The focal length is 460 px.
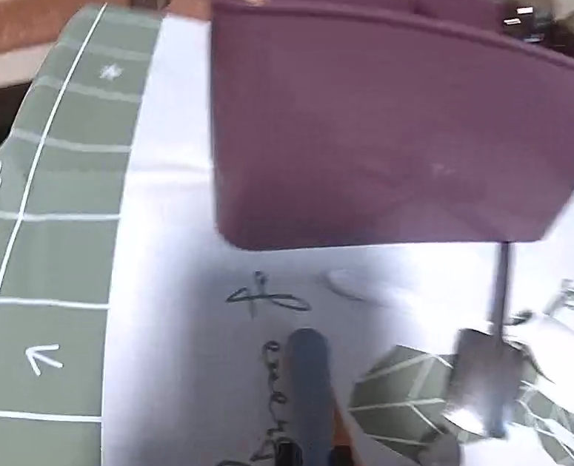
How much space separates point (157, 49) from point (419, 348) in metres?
0.26

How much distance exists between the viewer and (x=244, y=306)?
0.18 meters

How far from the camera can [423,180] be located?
17.9cm

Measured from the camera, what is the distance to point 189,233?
0.20m

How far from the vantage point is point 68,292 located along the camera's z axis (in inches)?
6.71

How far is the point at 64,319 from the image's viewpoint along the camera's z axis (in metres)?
0.16

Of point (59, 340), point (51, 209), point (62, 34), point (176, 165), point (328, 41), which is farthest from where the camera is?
point (62, 34)

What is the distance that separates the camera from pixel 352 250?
0.674ft

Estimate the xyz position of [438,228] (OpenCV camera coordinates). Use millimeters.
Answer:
(70, -4, 203)

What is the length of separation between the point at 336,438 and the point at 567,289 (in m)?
0.16

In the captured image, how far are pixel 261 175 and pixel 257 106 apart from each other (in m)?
0.03

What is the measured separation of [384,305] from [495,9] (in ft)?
0.52

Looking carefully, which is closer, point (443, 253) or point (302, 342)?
point (302, 342)

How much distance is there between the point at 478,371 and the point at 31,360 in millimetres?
179

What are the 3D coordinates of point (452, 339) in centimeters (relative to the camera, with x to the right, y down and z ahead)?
(7.0, 4.4, 18.1)

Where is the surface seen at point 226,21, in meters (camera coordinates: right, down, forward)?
(-0.018, -0.065, 0.126)

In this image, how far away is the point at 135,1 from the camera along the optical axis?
31.7cm

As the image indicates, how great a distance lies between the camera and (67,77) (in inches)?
9.89

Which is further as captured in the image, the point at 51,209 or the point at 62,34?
the point at 62,34

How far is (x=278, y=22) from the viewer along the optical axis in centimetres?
12.4

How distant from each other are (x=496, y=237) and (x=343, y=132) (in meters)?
0.11

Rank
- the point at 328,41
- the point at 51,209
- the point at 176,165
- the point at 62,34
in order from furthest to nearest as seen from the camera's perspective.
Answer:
1. the point at 62,34
2. the point at 176,165
3. the point at 51,209
4. the point at 328,41

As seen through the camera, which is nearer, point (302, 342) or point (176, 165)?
point (302, 342)
